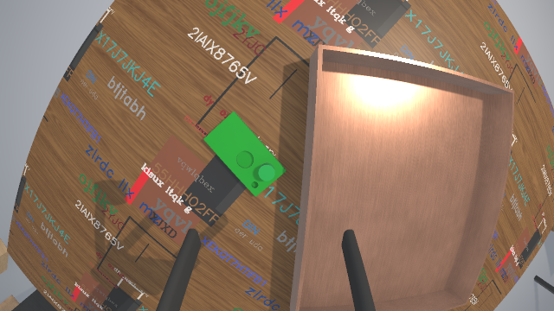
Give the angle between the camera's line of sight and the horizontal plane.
82 deg
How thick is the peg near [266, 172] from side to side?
1.9 centimeters
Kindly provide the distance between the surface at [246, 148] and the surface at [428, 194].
26.1 centimeters
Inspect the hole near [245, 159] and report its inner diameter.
2.1 centimeters
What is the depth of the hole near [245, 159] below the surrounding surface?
0.4 centimeters
